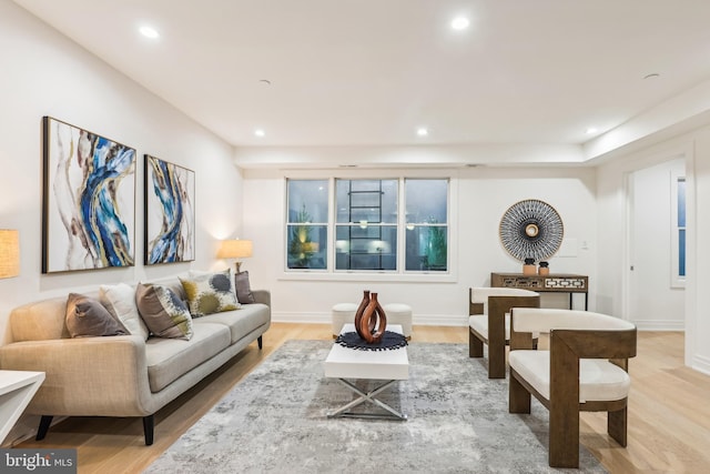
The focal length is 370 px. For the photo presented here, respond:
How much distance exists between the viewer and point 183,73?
10.2 ft

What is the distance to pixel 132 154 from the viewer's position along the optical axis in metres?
3.25

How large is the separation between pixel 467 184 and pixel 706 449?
403cm

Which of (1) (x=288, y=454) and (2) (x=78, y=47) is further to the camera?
(2) (x=78, y=47)

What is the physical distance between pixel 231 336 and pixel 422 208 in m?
3.55

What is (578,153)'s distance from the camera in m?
5.16

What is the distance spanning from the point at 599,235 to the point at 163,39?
19.3 ft

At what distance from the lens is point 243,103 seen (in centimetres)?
377

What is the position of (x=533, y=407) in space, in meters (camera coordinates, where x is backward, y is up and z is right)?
(-2.73, -1.26, 1.31)

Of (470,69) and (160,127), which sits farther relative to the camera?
(160,127)

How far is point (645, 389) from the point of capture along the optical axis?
10.4ft

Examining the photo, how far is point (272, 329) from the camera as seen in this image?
17.3 ft

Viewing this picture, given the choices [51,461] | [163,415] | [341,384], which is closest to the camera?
[51,461]

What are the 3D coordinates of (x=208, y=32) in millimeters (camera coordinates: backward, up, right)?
(-2494, 1369, -986)

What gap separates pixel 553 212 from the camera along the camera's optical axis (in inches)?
218

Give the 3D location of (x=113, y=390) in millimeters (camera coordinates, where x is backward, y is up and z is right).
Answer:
(-2100, -864, -1362)

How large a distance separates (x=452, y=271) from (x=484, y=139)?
196 centimetres

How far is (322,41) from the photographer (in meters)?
2.60

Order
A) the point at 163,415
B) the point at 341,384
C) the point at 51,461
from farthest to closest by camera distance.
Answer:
the point at 341,384
the point at 163,415
the point at 51,461

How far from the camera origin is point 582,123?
4.26 m

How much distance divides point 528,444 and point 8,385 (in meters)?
2.76

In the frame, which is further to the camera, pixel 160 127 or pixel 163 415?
pixel 160 127

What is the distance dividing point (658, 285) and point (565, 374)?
14.7 feet
